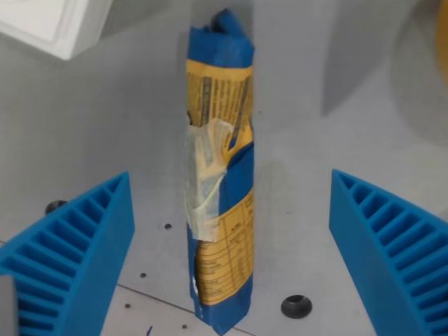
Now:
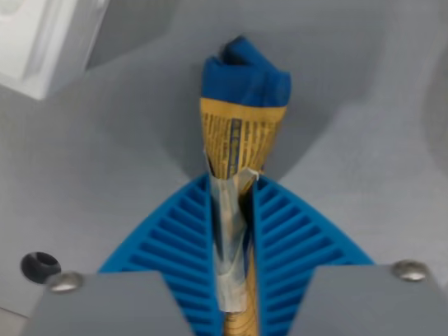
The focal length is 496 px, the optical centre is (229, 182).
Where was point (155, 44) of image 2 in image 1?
[156, 16]
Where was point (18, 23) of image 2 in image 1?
out of view
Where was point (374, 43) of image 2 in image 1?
[337, 13]
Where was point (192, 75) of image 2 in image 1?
[187, 42]
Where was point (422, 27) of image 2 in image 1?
out of view
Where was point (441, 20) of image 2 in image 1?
out of view
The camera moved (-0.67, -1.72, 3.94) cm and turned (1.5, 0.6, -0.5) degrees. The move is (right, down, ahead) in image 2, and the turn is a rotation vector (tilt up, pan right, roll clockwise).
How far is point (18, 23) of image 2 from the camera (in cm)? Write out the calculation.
In image 1: out of view, so can't triangulate
Depth by eye ≈ 13.2 cm
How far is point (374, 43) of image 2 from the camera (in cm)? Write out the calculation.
In image 1: (337, 13)
Lens distortion: small
Without the rotation = (337, 13) rotated by (-1.5, -0.6, 0.5) degrees = (332, 29)
Disparity in x = 332 − 374 = -42 px
Pixels from centre = 332 − 229 = 103 px
Depth = (focal length × move right − pixels from centre × move ahead) ÷ disparity = (496 × (-0.67) − 103 × 3.94) ÷ (-42) = (-332.32 − 405.82) ÷ (-42) = -738.14 ÷ (-42) = 17.6 cm
